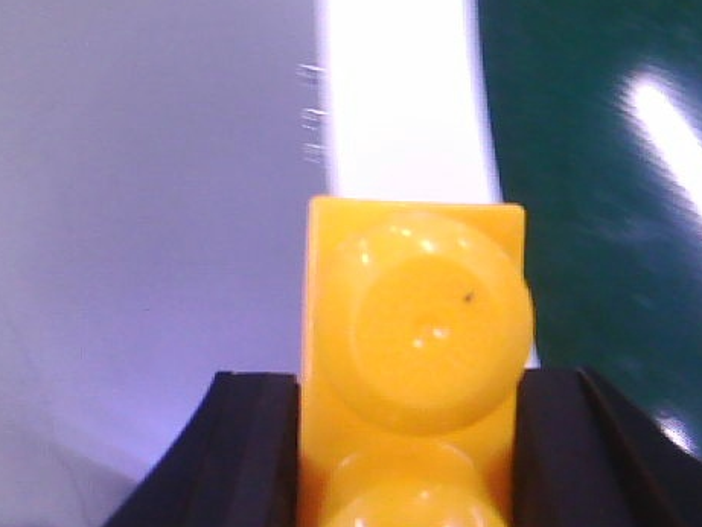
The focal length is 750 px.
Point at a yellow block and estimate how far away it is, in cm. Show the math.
Position in the image: (421, 314)
Edges: (302, 405), (512, 414)
Size in the image = sqrt((512 - 302)^2 + (414 - 405)^2) = 210 px
Physical size ≈ 2.9 cm
Distance from the camera = focal length * physical size / size in the image = 750 * 2.9 / 210 = 10.4 cm
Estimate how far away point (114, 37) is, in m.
0.990
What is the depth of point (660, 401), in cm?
31.0
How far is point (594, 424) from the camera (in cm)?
10.1
